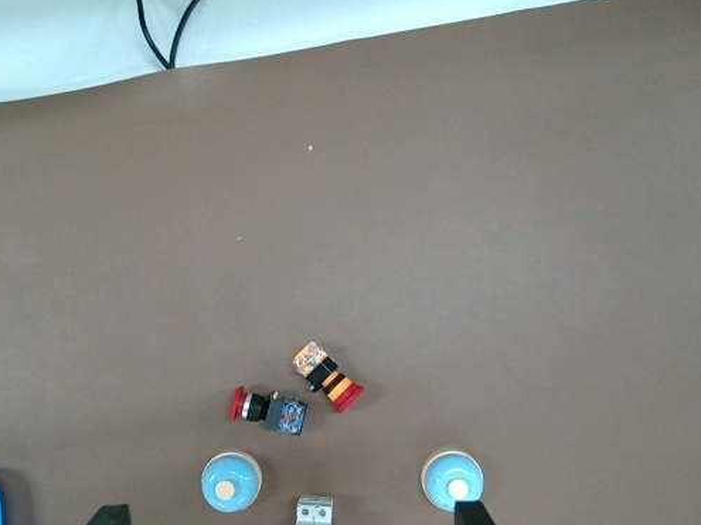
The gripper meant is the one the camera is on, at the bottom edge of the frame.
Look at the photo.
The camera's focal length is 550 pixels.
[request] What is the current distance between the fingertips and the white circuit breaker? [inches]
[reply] Approx. 16.4 inches.
